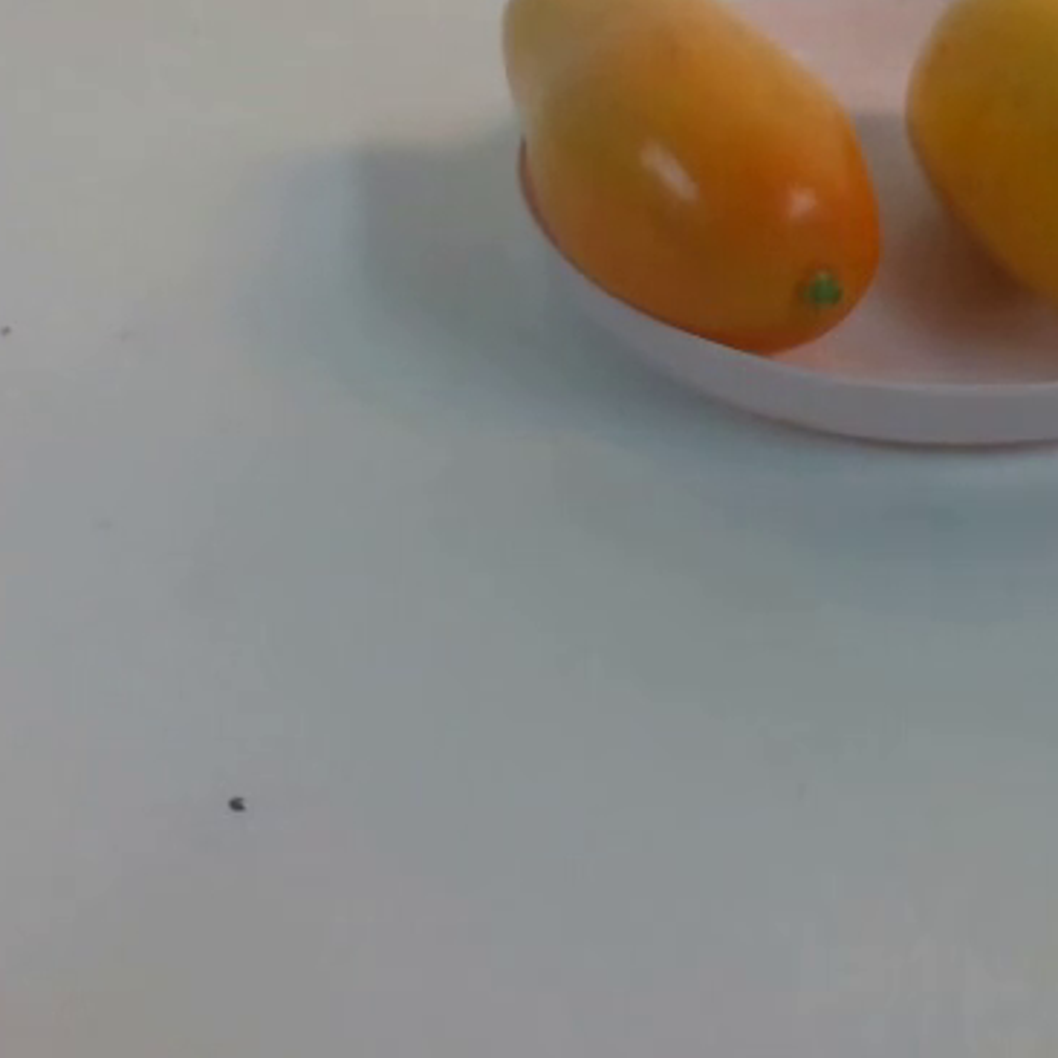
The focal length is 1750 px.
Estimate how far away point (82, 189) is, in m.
0.432
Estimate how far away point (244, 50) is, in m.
0.487
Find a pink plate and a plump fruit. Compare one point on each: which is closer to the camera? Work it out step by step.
Pink plate: at (949, 357), depth ≈ 36.8 cm
Plump fruit: at (695, 169), depth ≈ 32.9 cm
Comparison: 32.9 < 36.8
Closer: plump fruit
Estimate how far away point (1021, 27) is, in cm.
36.4
